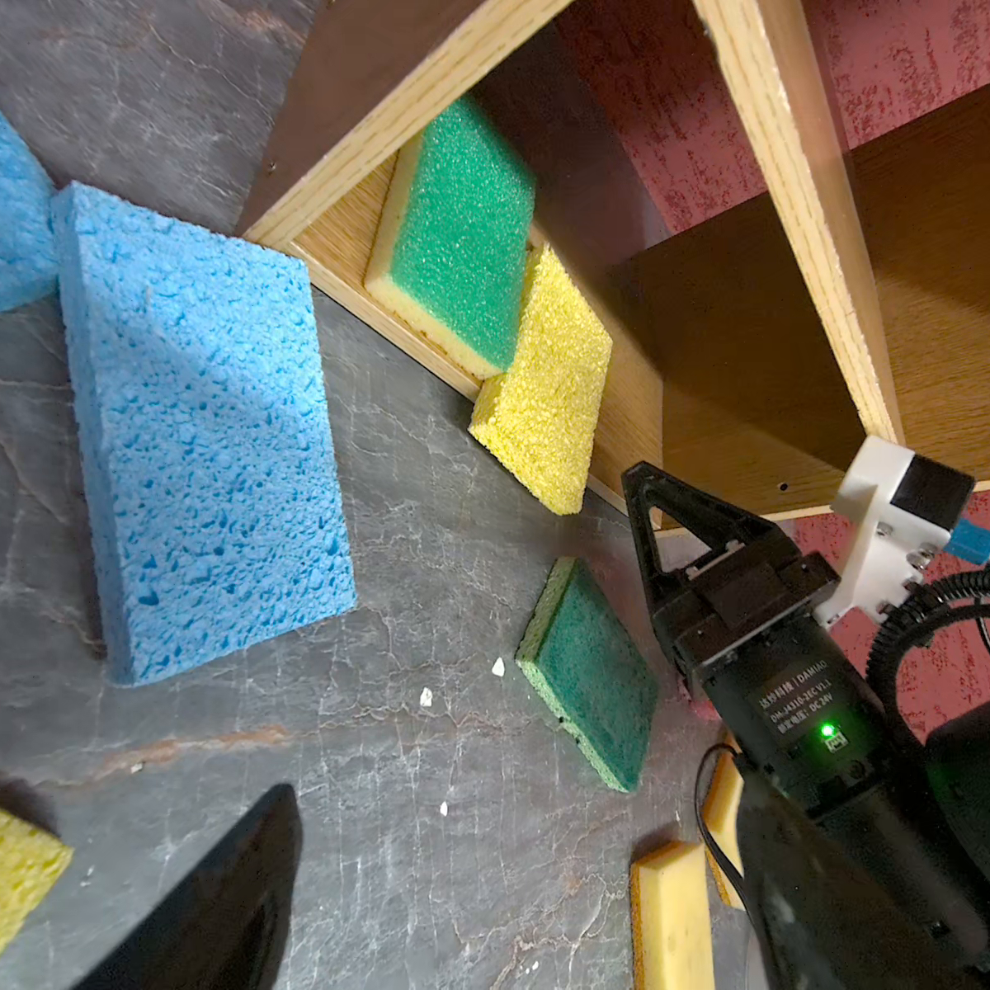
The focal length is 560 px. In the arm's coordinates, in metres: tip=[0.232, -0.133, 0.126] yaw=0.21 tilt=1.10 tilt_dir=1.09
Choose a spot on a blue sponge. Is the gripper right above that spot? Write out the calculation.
Blue sponge: pixel (220, 541)
Going straight down, the gripper lands at: (192, 756)
Gap right in the picture: about -0.008 m (as if seen from straight overhead; perspective puts the point's pixel right of the landing spot)
Gap up in the picture: about 0.057 m
Picture right, in the arm's axes = (cos(yaw), sin(yaw)) = (cos(0.21), sin(0.21)) = (0.978, 0.208)
Picture up, in the arm's axes = (-sin(yaw), cos(yaw)) = (-0.208, 0.978)
Move = gap right * picture right + gap up * picture up = -0.008 * (0.978, 0.208) + 0.057 * (-0.208, 0.978) = (-0.020, 0.054) m
New position = tip + move = (0.232, -0.133) + (-0.020, 0.054) = (0.212, -0.079) m
Distance to move = sqrt((-0.020)^2 + 0.054^2) = 0.058 m
Lined up (within 0.02 m)? 0.058 >= 0.02, so no
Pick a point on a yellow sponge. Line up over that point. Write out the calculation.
Yellow sponge: pixel (534, 421)
Going straight down, the gripper lands at: (192, 756)
Gap right in the picture: about 0.124 m
Gap up in the picture: about 0.132 m
Picture right, in the arm's axes = (cos(yaw), sin(yaw)) = (cos(0.21), sin(0.21)) = (0.978, 0.208)
Picture up, in the arm's axes = (-sin(yaw), cos(yaw)) = (-0.208, 0.978)
Move = gap right * picture right + gap up * picture up = 0.124 * (0.978, 0.208) + 0.132 * (-0.208, 0.978) = (0.094, 0.155) m
New position = tip + move = (0.232, -0.133) + (0.094, 0.155) = (0.326, 0.022) m
Distance to move = sqrt(0.094^2 + 0.155^2) = 0.181 m
Lined up before the move (within 0.02 m)? 0.181 >= 0.02, so no
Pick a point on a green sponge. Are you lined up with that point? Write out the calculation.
Green sponge: pixel (583, 665)
Going straight down, the gripper lands at: (192, 756)
Gap right in the picture: about 0.189 m
Gap up in the picture: about 0.025 m
Picture right, in the arm's axes = (cos(yaw), sin(yaw)) = (cos(0.21), sin(0.21)) = (0.978, 0.208)
Picture up, in the arm's axes = (-sin(yaw), cos(yaw)) = (-0.208, 0.978)
Move = gap right * picture right + gap up * picture up = 0.189 * (0.978, 0.208) + 0.025 * (-0.208, 0.978) = (0.180, 0.064) m
New position = tip + move = (0.232, -0.133) + (0.180, 0.064) = (0.412, -0.069) m
Distance to move = sqrt(0.180^2 + 0.064^2) = 0.191 m
Lined up (within 0.02 m)? 0.191 >= 0.02, so no
